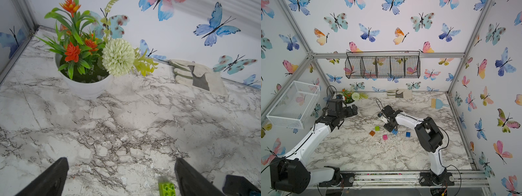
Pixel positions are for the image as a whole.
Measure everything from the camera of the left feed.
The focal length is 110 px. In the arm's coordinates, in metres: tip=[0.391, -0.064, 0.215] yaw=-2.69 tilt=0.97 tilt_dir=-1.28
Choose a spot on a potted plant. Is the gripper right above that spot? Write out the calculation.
Potted plant: pixel (87, 84)
Going straight down, the gripper lands at: (100, 161)
Gap right in the image ≈ -0.045 m
Gap up in the image ≈ 0.125 m
Image right, in the arm's axes = (cos(yaw), sin(yaw)) = (cos(-2.69), sin(-2.69)) = (-0.900, -0.436)
Image up, in the arm's axes = (-sin(yaw), cos(yaw)) = (0.436, -0.900)
Move = gap right × image right + gap up × image up = -0.045 × (-0.900, -0.436) + 0.125 × (0.436, -0.900) = (0.095, -0.093) m
Goal = tip + move = (0.391, -0.064) + (0.095, -0.093) = (0.486, -0.157) m
Distance to move = √(0.095² + (-0.093)²) = 0.133 m
Lined up (within 0.02 m)? 0.133 ≥ 0.02, so no
